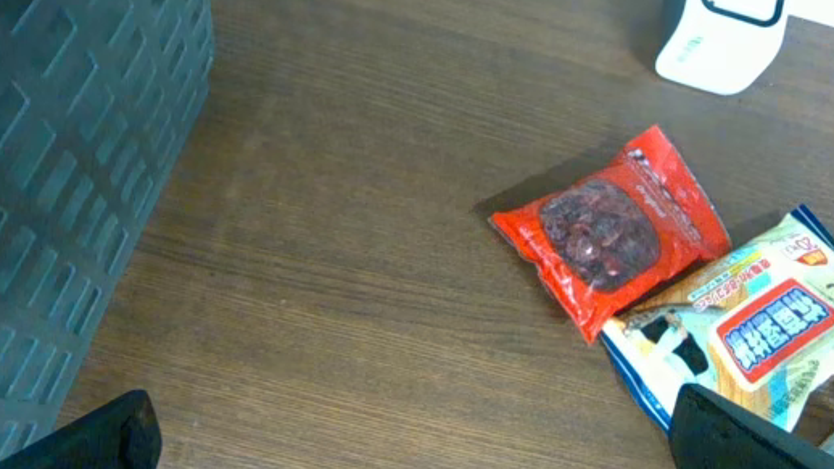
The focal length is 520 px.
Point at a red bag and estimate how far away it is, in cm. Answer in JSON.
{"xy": [619, 231], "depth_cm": 38.3}
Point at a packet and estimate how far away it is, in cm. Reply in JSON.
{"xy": [780, 318], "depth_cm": 37.6}
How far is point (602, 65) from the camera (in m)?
0.488
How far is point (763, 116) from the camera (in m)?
0.492
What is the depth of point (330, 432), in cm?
33.3
